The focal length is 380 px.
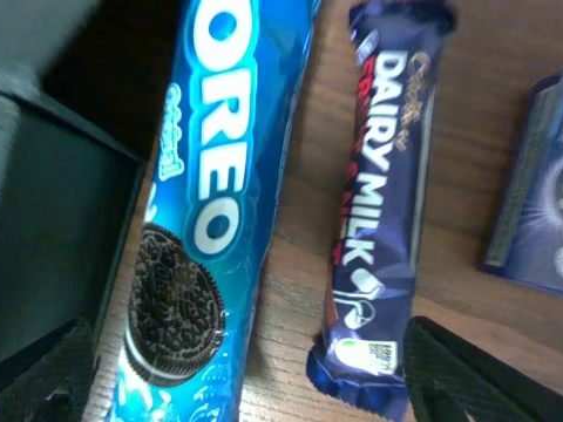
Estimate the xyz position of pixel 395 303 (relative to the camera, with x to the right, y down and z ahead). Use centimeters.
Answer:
(3.9, 3.2, 13.5)

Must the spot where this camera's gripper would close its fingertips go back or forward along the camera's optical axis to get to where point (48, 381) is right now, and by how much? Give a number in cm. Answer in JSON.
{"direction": "back", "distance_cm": 2.3}

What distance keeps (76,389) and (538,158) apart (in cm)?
16.0

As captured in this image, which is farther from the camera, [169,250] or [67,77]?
[67,77]

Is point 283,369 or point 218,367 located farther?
point 283,369

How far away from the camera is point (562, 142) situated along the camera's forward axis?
139 mm

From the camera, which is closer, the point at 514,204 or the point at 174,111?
the point at 174,111

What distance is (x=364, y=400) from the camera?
0.14 m

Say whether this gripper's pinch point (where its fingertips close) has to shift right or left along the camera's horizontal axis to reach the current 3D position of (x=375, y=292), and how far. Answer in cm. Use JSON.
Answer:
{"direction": "right", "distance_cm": 4.1}

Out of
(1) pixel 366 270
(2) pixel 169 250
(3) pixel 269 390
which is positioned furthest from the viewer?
(3) pixel 269 390

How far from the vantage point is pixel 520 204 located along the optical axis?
0.14 metres

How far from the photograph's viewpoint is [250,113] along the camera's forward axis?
11.7cm

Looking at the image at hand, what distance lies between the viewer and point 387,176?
0.13m

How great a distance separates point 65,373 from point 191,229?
50 millimetres

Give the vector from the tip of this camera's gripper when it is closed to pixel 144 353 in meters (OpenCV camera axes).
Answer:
(-0.030, 0.008, 0.015)

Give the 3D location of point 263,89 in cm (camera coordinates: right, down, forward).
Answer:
(-0.6, -3.8, 11.9)

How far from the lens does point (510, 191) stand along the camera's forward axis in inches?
5.87

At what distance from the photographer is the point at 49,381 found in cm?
7.2

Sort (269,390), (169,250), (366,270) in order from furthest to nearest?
(269,390), (366,270), (169,250)

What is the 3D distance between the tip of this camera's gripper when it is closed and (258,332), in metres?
0.06

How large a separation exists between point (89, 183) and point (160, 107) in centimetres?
5.3

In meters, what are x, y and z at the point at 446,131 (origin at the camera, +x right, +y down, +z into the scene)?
(0.066, -0.032, 0.160)

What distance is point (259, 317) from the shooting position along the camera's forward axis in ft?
0.50

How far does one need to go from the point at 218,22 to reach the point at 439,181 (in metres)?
0.10

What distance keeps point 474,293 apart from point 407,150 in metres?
0.07

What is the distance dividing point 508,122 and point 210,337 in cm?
14.2

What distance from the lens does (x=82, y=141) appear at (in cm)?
10.1
